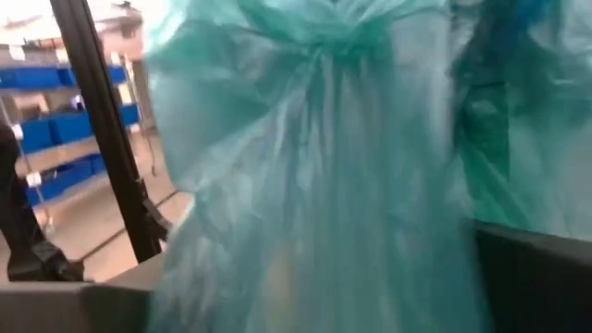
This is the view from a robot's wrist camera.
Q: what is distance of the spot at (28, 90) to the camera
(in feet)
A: 9.8 ft.
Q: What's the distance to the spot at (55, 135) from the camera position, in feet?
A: 10.3 ft.
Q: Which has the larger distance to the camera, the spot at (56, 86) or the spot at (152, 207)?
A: The spot at (56, 86).
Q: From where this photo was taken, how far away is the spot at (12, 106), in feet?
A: 9.4 ft.
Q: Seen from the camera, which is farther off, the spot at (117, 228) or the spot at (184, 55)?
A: The spot at (117, 228).
